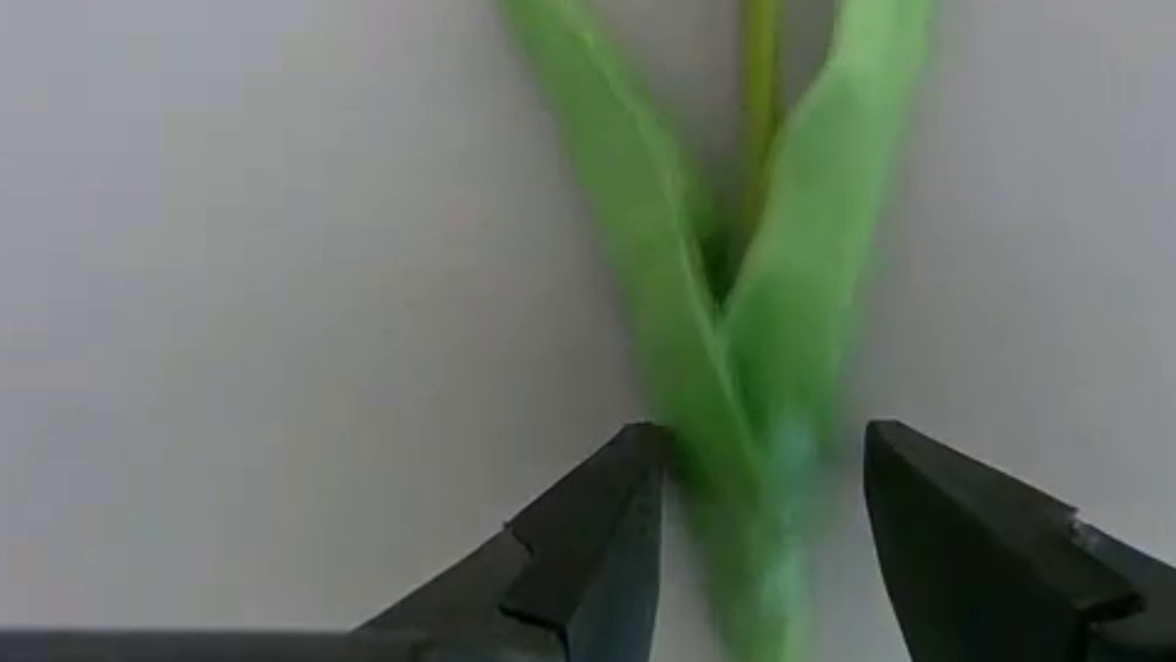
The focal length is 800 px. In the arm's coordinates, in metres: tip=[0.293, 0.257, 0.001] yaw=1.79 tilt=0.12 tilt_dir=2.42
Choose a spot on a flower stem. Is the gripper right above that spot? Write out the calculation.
Flower stem: pixel (761, 11)
Going straight down, the gripper lands at: (756, 464)
Error right in the image ≈ 0.001 m
Error up in the image ≈ 0.058 m
Image right, in the arm's axes = (cos(yaw), sin(yaw)) = (cos(1.79), sin(1.79)) = (-0.217, 0.976)
Image up, in the arm's axes = (-sin(yaw), cos(yaw)) = (-0.976, -0.217)
Move = error right × image right + error up × image up = 0.001 × (-0.217, 0.976) + 0.058 × (-0.976, -0.217) = (-0.057, -0.012) m
New position = tip + move = (0.293, 0.257) + (-0.057, -0.012) = (0.236, 0.245) m
Length of the move = √((-0.057)² + (-0.012)²) = 0.058 m
Lined up (within 0.02 m)? 0.058 ≥ 0.02, so no
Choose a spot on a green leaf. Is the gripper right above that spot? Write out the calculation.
Green leaf: pixel (645, 193)
Going straight down, the gripper lands at: (756, 464)
Error right in the image ≈ -0.014 m
Error up in the image ≈ 0.037 m
Image right, in the arm's axes = (cos(yaw), sin(yaw)) = (cos(1.79), sin(1.79)) = (-0.217, 0.976)
Image up, in the arm's axes = (-sin(yaw), cos(yaw)) = (-0.976, -0.217)
Move = error right × image right + error up × image up = -0.014 × (-0.217, 0.976) + 0.037 × (-0.976, -0.217) = (-0.033, -0.022) m
New position = tip + move = (0.293, 0.257) + (-0.033, -0.022) = (0.260, 0.235) m
Length of the move = √((-0.033)² + (-0.022)²) = 0.040 m
Lined up (within 0.02 m)? 0.040 ≥ 0.02, so no
